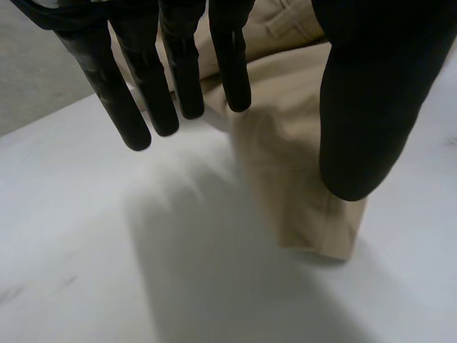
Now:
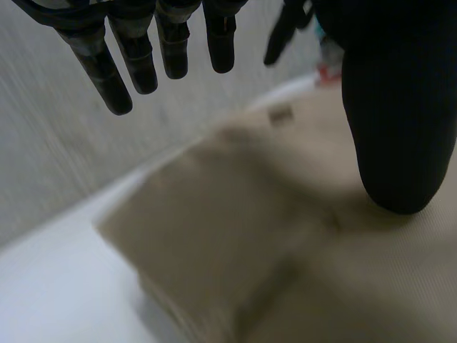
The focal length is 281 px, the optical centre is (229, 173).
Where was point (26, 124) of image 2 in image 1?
out of view
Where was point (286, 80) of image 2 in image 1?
out of view
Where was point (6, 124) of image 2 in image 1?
out of view
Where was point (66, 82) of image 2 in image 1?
out of view
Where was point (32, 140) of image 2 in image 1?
out of view
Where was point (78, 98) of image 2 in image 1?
out of view
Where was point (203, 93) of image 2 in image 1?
out of view
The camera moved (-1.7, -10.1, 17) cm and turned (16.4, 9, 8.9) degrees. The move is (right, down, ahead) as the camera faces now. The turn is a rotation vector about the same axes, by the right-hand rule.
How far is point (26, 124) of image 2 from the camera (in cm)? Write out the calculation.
In image 1: out of view, so can't triangulate
Depth by eye ~ 47.3 cm
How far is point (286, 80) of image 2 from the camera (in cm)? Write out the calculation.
In image 1: out of view, so can't triangulate
Depth by eye ~ 84.6 cm
